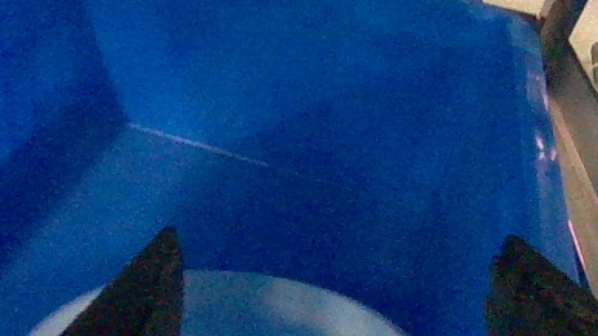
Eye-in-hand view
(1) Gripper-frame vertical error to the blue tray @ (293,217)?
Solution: 212 mm down
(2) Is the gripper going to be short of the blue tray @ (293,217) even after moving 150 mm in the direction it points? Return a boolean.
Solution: True
